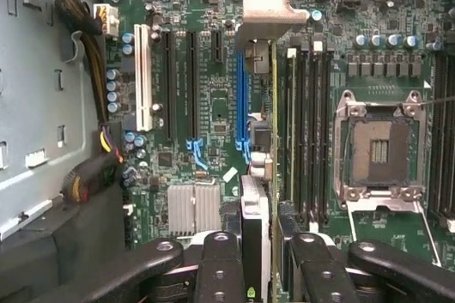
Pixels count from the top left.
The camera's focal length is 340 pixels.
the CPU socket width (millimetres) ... 75
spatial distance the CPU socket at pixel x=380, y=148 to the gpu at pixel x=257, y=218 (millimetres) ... 193
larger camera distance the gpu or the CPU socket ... CPU socket
